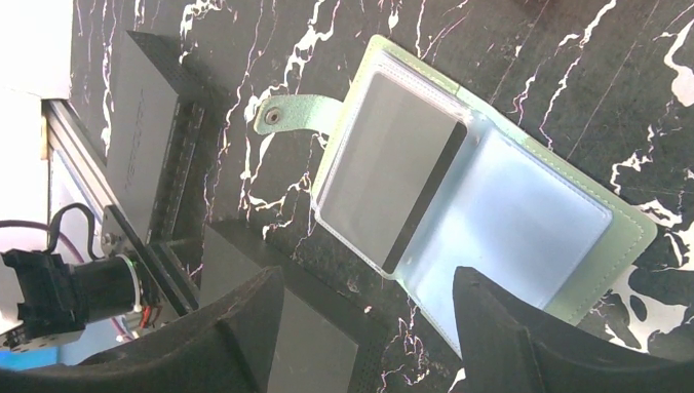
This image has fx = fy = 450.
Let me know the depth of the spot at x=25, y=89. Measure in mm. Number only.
610
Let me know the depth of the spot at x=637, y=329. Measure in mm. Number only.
161
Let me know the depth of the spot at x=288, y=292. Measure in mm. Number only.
271
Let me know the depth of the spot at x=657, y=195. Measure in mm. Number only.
153
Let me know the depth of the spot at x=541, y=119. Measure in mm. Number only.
179
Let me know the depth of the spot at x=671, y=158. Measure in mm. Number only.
149
